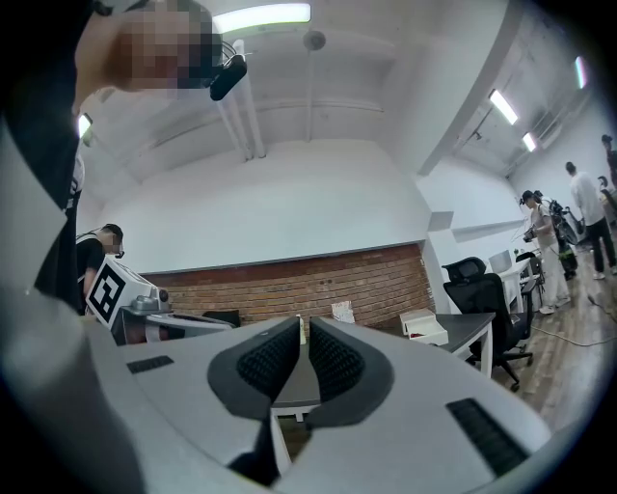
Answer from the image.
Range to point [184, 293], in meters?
Approximately 1.206 m.
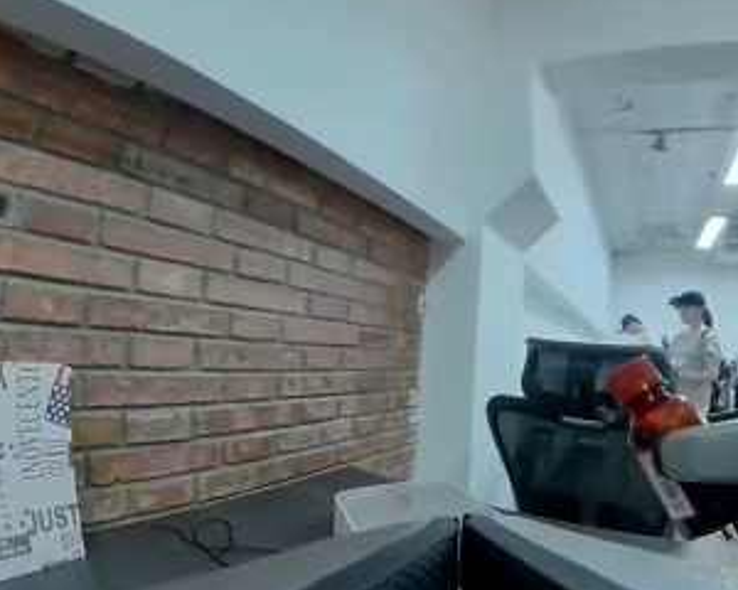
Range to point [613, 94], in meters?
Approximately 2.253 m.
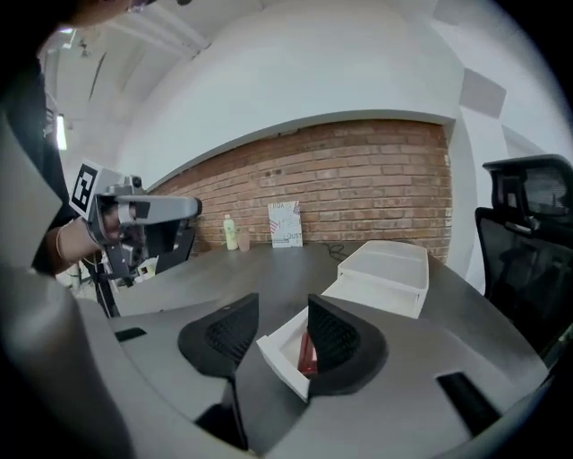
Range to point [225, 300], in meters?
Approximately 0.359 m.
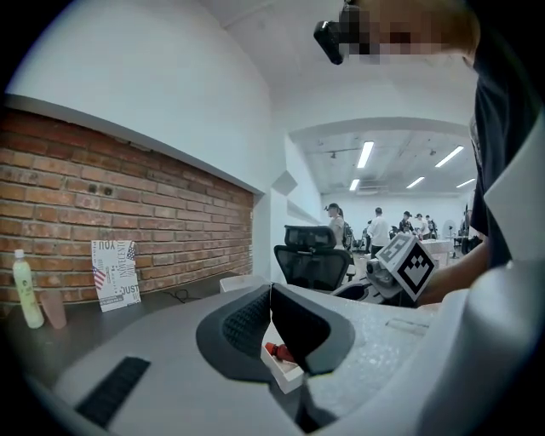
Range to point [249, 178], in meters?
Approximately 1.002 m.
